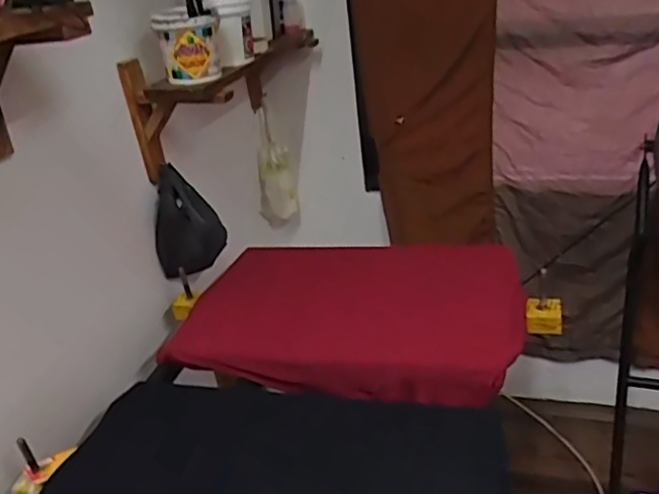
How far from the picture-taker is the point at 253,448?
954 mm

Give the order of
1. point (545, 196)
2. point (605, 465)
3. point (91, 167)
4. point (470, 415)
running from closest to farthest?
point (470, 415) → point (91, 167) → point (545, 196) → point (605, 465)

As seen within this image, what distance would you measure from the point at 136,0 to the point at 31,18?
399mm

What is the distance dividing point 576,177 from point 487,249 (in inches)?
24.70

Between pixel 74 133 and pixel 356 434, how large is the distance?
745 millimetres

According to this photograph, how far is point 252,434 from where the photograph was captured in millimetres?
968

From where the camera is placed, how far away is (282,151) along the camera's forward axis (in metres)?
1.72

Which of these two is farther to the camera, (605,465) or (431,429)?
(605,465)

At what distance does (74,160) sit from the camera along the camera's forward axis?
115.0 cm

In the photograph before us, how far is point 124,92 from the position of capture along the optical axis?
1162 millimetres

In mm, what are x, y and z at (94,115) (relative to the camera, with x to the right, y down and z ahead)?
(-443, -247, 1142)

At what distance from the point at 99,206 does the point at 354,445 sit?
68.0cm

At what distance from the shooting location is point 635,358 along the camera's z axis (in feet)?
6.34

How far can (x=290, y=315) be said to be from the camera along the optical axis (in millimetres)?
1427

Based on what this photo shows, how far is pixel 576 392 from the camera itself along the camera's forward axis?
1994 millimetres

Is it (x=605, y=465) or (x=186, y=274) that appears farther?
(x=605, y=465)

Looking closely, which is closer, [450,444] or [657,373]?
[450,444]

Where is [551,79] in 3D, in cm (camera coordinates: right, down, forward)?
(56.3, -42.6, 153.6)

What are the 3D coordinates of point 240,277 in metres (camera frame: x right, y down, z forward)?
(-0.212, 0.074, 1.442)

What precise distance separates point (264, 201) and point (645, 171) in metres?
1.01

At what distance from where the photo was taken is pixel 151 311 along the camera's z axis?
1297mm

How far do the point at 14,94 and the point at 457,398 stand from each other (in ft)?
2.96

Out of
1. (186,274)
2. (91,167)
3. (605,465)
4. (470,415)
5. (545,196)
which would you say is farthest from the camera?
(605,465)
